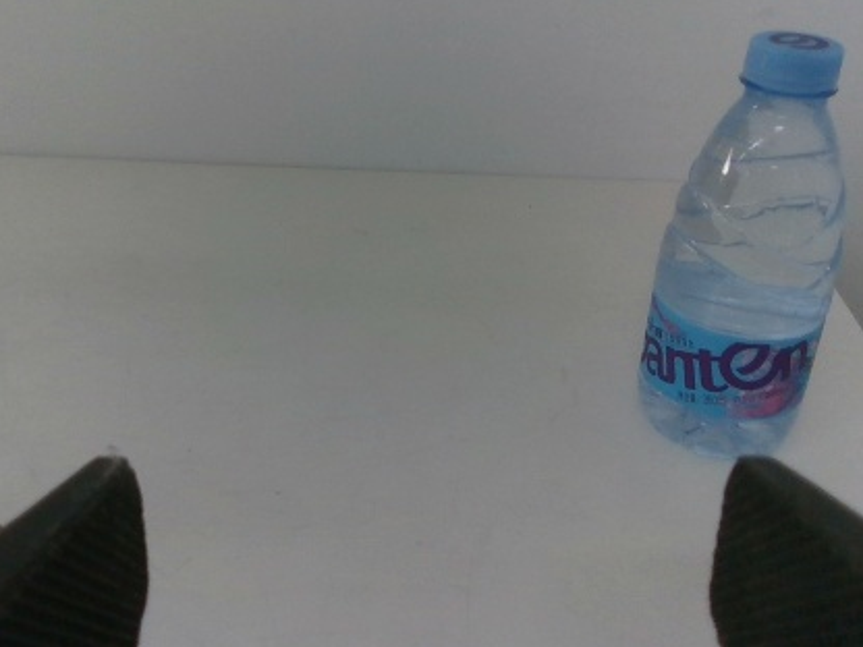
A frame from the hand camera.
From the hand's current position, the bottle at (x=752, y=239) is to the right.
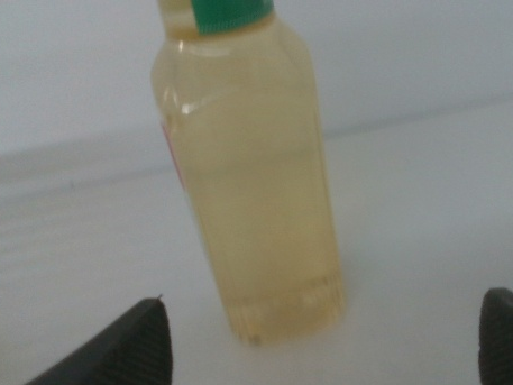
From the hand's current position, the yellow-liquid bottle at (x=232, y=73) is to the left.
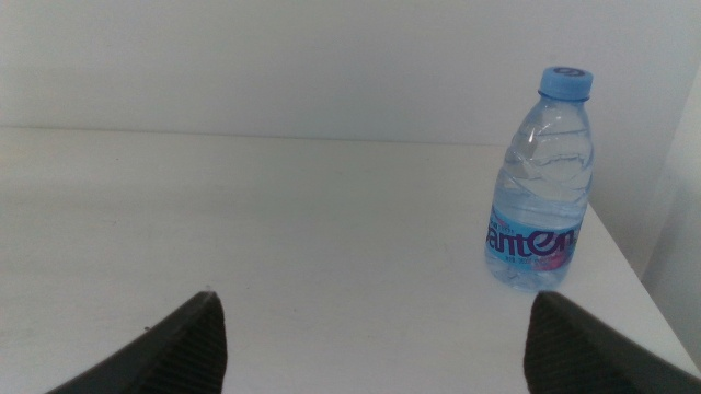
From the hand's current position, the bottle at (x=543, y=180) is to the right.
